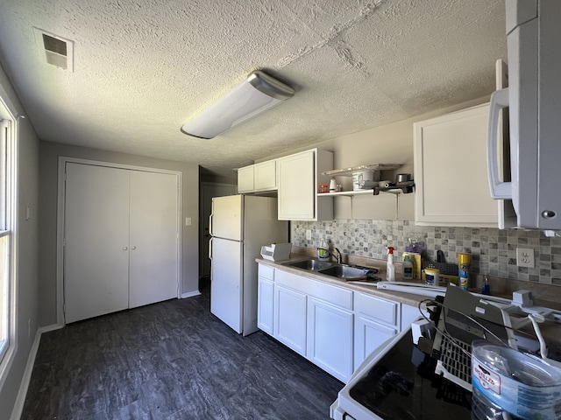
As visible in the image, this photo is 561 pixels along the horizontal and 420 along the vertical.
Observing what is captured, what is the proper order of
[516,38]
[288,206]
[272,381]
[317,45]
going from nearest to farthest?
[516,38] < [317,45] < [272,381] < [288,206]

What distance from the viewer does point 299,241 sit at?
2980 millimetres

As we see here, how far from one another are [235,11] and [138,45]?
54 cm

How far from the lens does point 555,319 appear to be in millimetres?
1152

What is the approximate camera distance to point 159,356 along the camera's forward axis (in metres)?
2.27

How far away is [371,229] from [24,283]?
295cm

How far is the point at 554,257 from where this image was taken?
1445mm

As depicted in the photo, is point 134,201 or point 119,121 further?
point 134,201

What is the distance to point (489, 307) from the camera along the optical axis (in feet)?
3.30

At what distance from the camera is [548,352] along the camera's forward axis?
2.83 feet

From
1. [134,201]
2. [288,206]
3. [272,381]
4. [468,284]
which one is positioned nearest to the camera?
[468,284]

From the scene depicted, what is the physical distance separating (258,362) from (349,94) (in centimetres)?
237

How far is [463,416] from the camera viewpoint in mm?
609

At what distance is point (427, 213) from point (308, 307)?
1.24 metres

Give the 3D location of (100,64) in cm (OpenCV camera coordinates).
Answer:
(-99, -80, 131)

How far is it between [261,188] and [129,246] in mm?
2022

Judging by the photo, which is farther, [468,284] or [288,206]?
[288,206]

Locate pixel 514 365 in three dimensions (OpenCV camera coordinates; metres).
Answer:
(0.63, 0.42, 0.64)

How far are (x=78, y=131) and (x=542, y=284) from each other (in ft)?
13.1

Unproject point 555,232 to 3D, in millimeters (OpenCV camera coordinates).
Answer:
(693, 56, 599)

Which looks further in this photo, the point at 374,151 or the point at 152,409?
the point at 374,151

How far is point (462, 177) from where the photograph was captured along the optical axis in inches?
59.0

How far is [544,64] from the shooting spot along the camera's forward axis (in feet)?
1.67
